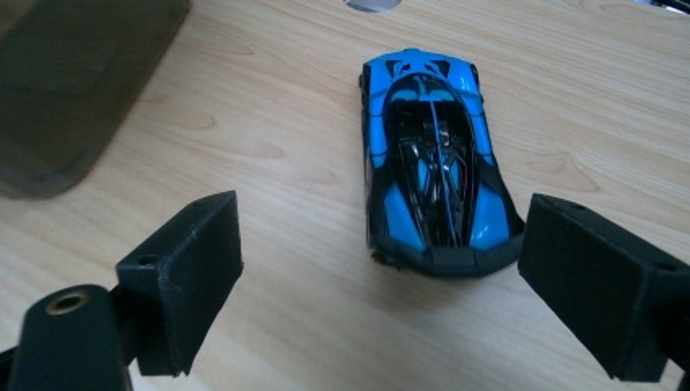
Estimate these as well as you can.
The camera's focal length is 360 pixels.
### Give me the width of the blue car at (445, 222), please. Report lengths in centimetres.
Approx. 6.2 centimetres.

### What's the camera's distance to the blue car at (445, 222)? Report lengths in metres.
Approx. 0.151 metres.

